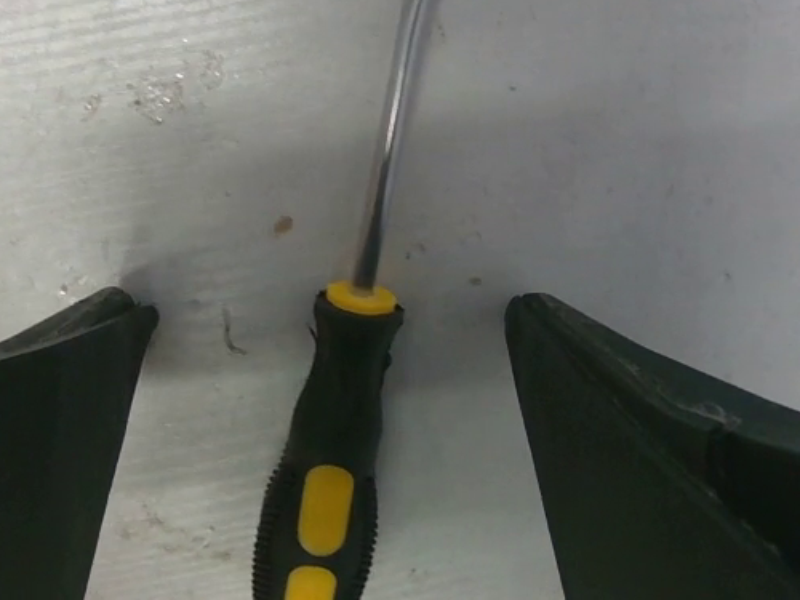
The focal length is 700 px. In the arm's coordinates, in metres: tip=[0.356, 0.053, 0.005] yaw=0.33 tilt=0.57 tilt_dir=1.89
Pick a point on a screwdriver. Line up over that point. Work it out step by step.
Screwdriver: at (319, 511)
Going straight down, the gripper lands at: (321, 300)
Gap right in the image ≈ 0.000 m
Gap up in the image ≈ -0.038 m
Image right, in the arm's axes = (cos(yaw), sin(yaw)) = (cos(0.33), sin(0.33)) = (0.946, 0.324)
Image up, in the arm's axes = (-sin(yaw), cos(yaw)) = (-0.324, 0.946)
Move = gap right * image right + gap up * image up = 0.000 * (0.946, 0.324) + (-0.038) * (-0.324, 0.946) = (0.012, -0.036) m
Goal = tip + move = (0.356, 0.053) + (0.012, -0.036) = (0.368, 0.017) m
Length of the move = sqrt(0.012^2 + (-0.036)^2) = 0.038 m
Lined up to begin with (within 0.02 m)? 0.038 >= 0.02, so no
